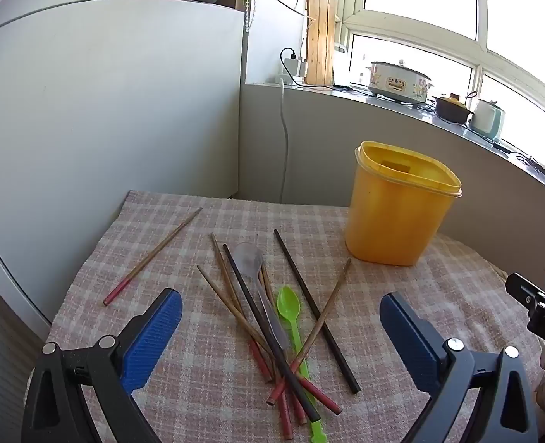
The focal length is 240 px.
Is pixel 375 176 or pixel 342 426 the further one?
pixel 375 176

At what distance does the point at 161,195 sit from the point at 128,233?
0.348 ft

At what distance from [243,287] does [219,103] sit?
43.6cm

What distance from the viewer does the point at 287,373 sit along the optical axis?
0.548 ft

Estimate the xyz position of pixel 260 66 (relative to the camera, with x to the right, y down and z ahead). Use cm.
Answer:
(-3.4, -41.0, 54.0)

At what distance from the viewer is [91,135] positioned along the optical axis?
0.279 m

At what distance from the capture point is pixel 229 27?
404 mm

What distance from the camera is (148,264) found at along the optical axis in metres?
0.277

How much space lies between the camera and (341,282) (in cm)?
27.7

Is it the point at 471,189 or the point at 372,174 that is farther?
the point at 471,189

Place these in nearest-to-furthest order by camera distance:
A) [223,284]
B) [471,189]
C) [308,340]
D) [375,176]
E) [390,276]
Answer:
[308,340] < [375,176] < [223,284] < [390,276] < [471,189]

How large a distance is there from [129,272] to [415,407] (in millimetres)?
359

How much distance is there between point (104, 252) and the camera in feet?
0.924

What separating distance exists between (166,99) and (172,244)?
27.8cm

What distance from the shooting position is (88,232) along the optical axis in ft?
1.083

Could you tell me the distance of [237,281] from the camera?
0.274 meters

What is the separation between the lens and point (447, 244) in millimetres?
361

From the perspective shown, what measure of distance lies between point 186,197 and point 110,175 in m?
0.149

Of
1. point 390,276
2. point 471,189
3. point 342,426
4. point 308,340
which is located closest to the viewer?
point 342,426

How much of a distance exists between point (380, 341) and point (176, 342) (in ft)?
0.690

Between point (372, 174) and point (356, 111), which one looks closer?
point (372, 174)

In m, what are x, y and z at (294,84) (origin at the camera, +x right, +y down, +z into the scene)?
(0.059, -0.382, 0.586)

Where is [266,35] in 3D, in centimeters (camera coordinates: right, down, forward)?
(-2.0, -49.5, 49.7)
